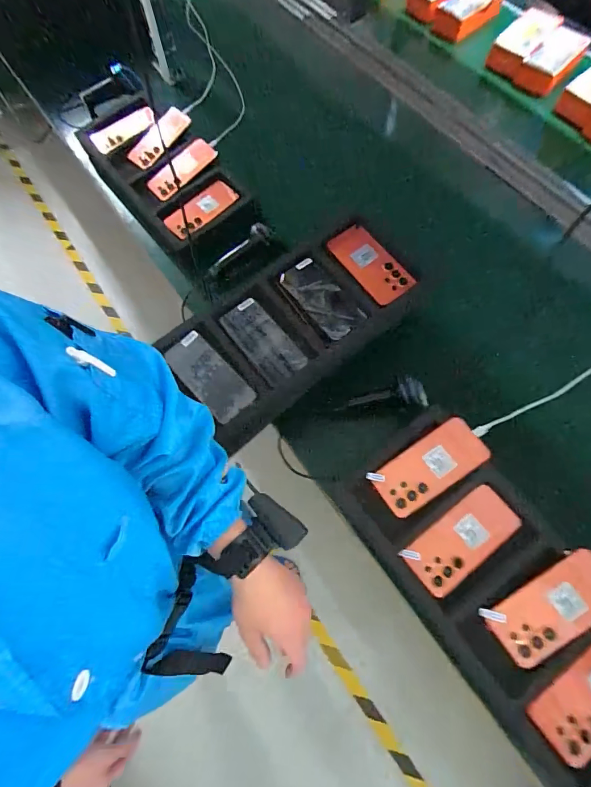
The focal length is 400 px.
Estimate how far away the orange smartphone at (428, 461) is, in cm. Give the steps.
Opposite edges: (382, 499), (475, 435)
True span across the line of sight: about 17.6 cm
Apparent span = sqrt((475 - 382)^2 + (499 - 435)^2) = 113 px
Distance from the camera = focal length * true span / apparent span = 400 * 17.6 / 113 = 62.3 cm
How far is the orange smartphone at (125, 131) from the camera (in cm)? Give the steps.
Opposite edges: (94, 146), (153, 115)
True span across the line of sight: about 16.7 cm
Apparent span = sqrt((153 - 94)^2 + (146 - 115)^2) = 67 px
Distance from the camera = focal length * true span / apparent span = 400 * 16.7 / 67 = 99.7 cm
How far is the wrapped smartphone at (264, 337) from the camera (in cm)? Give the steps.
Opposite edges: (237, 305), (294, 376)
True span across the line of sight: about 15.9 cm
Apparent span = sqrt((294 - 237)^2 + (376 - 305)^2) = 91 px
Distance from the camera = focal length * true span / apparent span = 400 * 15.9 / 91 = 69.9 cm
